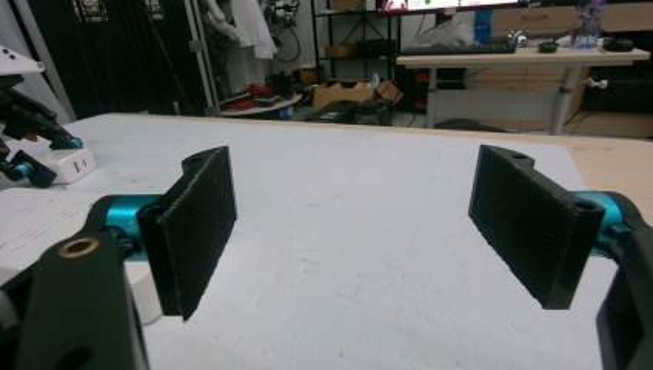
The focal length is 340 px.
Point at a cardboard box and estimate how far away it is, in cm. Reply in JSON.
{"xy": [339, 88], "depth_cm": 254.7}
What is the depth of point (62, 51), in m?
1.50
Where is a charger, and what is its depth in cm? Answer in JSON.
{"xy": [68, 162], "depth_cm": 36.5}
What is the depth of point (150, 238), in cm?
6.9
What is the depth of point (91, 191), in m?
0.35
